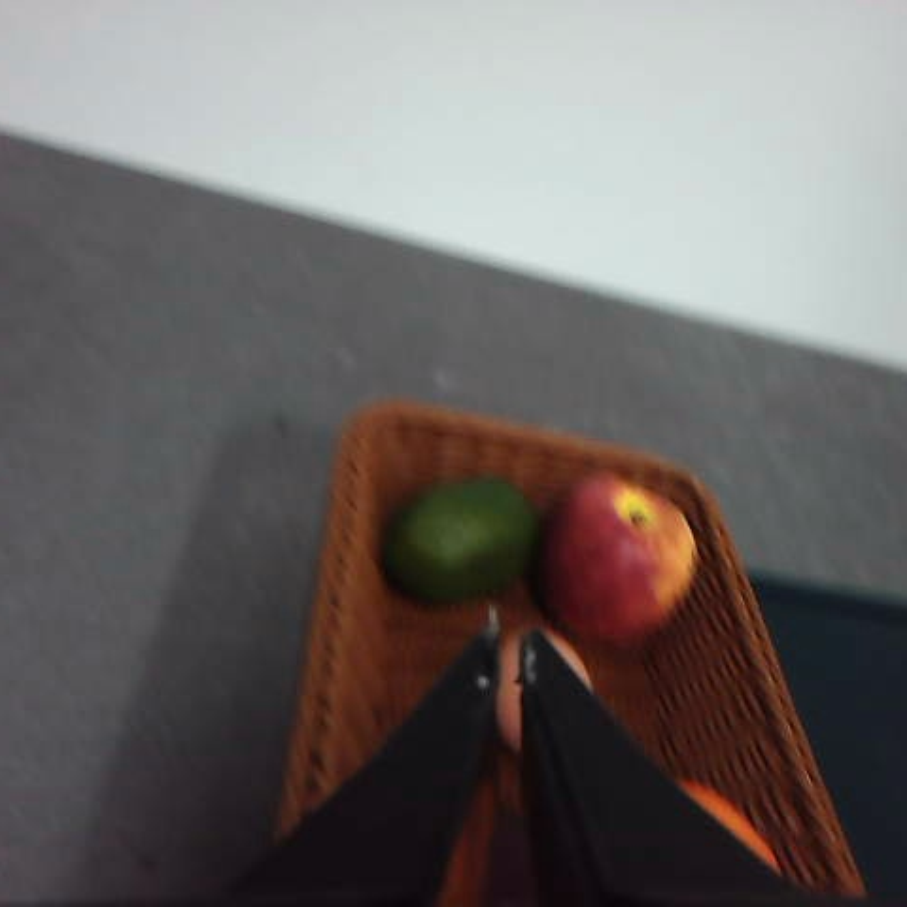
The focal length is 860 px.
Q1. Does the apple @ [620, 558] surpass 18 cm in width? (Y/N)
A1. N

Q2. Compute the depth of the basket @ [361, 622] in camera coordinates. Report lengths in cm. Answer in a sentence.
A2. The camera is separated from the basket @ [361, 622] by 33.8 cm.

